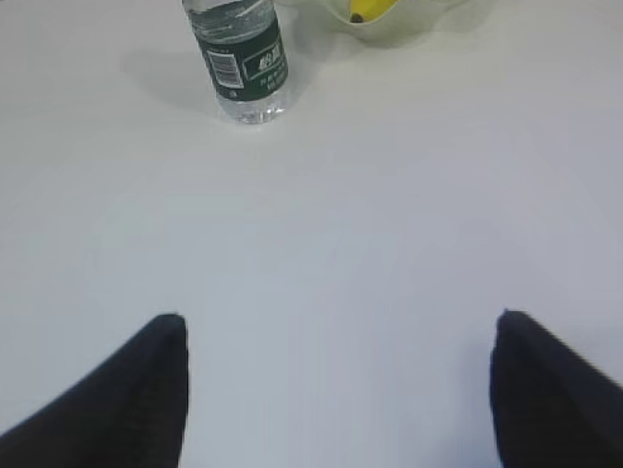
the bottle at (x=229, y=8) offset above or below gripper aim (wrist camera): Up by 1.6 in
fingertips to the bottle at (x=229, y=8) along approach axis: 12.4 in
hand lateral shift for the bottle at (x=229, y=8): Left by 2.7 in
